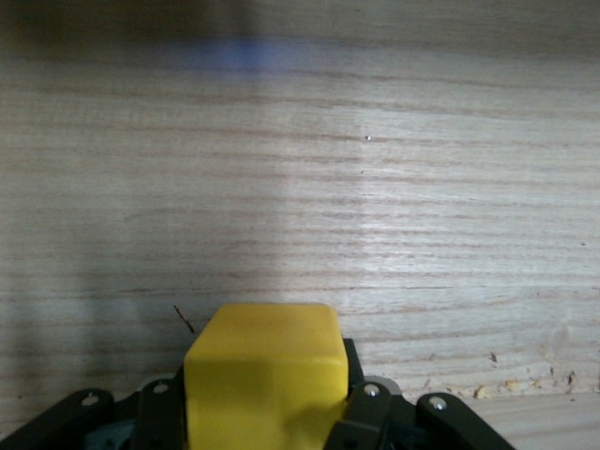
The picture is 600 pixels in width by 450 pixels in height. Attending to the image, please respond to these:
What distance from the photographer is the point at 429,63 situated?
0.149 meters

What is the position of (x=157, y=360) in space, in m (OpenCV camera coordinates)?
(-0.062, 0.057, 0.154)

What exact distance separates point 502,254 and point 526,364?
56 mm

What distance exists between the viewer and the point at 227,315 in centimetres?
14.1

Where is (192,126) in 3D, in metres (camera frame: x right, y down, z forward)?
(-0.044, -0.040, 0.144)

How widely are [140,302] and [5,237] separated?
0.058m

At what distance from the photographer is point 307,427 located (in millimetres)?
110

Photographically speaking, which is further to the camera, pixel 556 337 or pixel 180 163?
pixel 556 337

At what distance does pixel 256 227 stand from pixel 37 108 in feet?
0.312

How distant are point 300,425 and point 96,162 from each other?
0.402 feet

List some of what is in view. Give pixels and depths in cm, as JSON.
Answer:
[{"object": "small bright yellow cube-shaped block", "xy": [264, 381], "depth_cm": 10.8}]

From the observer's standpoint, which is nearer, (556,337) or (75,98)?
(75,98)

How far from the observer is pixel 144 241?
0.486ft

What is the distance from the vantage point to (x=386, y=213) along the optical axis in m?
0.155

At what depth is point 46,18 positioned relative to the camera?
13.4 cm

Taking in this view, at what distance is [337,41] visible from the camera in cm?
14.5

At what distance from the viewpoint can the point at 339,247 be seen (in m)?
0.156
